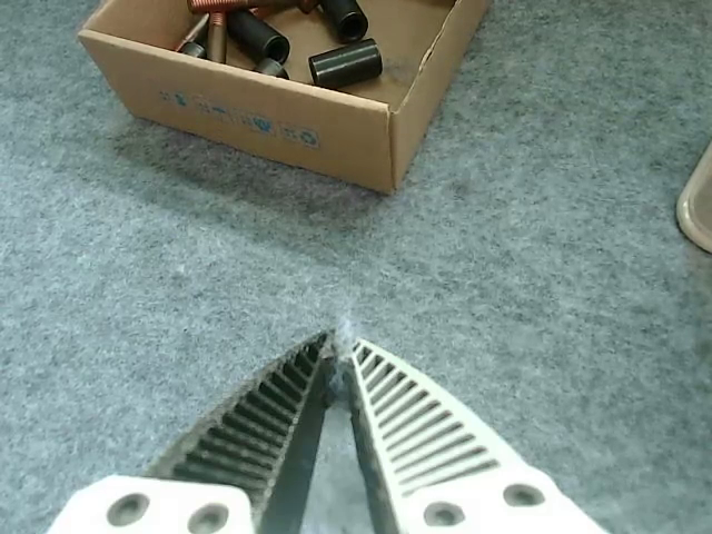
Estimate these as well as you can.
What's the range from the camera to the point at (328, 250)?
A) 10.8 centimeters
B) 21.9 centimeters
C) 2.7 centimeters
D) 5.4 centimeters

B

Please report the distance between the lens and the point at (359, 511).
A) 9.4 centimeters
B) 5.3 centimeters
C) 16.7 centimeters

C

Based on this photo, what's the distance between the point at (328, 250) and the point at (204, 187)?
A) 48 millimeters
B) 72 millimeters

B

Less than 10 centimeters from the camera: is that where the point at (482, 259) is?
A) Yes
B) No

B

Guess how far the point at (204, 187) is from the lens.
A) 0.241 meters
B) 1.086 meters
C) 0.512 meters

A

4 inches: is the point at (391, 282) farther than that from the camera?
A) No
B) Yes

B

